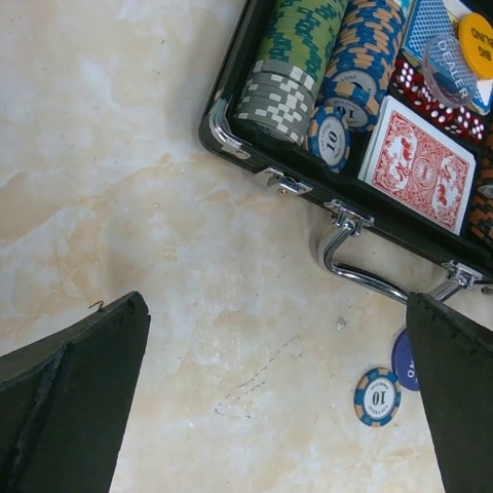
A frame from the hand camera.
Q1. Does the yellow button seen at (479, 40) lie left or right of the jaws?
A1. right

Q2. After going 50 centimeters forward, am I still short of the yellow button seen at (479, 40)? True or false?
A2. false

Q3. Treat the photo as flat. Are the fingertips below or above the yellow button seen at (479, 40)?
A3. below

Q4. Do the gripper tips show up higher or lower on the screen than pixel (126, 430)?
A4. higher

